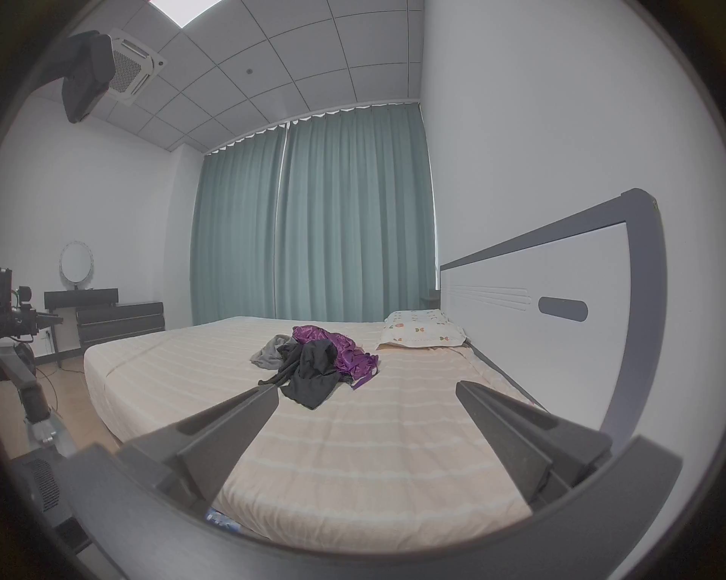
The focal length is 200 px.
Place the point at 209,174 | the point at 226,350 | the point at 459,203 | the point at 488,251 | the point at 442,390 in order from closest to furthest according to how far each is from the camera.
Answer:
the point at 442,390
the point at 488,251
the point at 226,350
the point at 459,203
the point at 209,174

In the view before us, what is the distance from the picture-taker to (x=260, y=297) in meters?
2.099

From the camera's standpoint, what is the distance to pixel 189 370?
1.894 ft

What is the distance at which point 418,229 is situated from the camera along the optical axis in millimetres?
1838

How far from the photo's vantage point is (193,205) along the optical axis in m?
2.263

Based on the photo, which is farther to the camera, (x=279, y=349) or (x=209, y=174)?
(x=209, y=174)

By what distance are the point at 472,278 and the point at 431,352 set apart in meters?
0.404

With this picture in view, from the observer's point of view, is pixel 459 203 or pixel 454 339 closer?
pixel 454 339

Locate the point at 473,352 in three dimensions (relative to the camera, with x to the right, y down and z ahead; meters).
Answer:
(0.493, 0.276, 0.774)

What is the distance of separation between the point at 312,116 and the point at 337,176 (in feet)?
3.497

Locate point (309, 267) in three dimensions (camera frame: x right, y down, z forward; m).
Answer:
(-0.556, -0.242, 2.003)

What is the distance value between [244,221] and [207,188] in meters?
1.113

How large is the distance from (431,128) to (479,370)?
2.032 m

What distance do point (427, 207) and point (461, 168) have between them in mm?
907

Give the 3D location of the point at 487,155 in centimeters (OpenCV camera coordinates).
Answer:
(49.1, -53.1, 59.5)

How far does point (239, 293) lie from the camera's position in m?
2.159

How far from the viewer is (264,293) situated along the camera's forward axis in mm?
2084

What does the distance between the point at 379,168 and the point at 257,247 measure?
1.628 meters

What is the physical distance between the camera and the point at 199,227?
7.478 feet

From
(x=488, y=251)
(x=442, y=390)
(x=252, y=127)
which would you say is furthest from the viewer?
(x=252, y=127)

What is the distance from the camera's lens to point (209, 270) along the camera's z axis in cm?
225.2

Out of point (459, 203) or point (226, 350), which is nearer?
point (226, 350)

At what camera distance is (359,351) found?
0.786 metres
